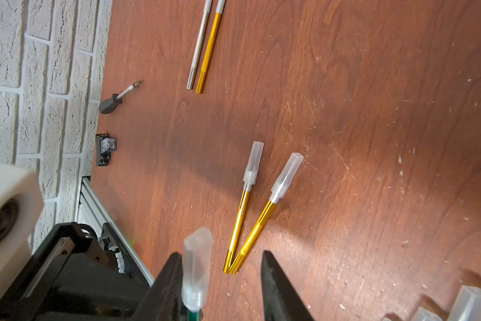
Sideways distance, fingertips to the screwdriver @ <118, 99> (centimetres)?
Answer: 22.0cm to the left
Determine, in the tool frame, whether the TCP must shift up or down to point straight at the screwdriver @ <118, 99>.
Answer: down
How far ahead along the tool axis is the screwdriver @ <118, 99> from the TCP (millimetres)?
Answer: about 387mm
